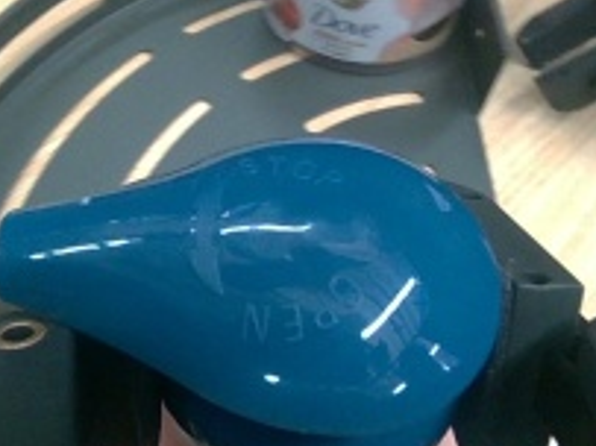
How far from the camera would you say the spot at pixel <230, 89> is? 282 mm
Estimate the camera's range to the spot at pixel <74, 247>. 74 mm
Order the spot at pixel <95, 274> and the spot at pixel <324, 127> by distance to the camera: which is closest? The spot at pixel <95, 274>
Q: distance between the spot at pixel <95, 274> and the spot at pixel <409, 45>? 237 mm
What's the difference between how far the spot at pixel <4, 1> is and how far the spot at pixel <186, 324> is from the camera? 226 mm
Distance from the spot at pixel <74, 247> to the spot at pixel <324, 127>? 209 mm
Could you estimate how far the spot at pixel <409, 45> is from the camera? 283 mm
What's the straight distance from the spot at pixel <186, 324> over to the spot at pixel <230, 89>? 222 mm
